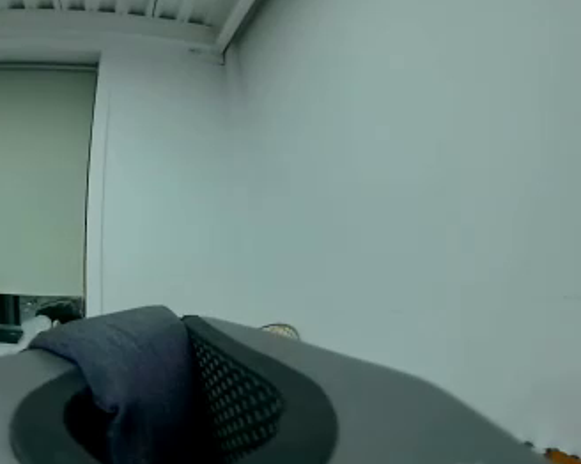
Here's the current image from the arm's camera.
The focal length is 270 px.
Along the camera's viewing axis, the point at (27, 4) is 97.9 cm out.
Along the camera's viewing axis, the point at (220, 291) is 198.8 cm out.
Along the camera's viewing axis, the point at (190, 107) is 191.6 cm out.
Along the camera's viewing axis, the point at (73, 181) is 157.0 cm out.
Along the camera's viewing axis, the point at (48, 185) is 146.8 cm out.
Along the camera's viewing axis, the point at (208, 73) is 200.1 cm out.
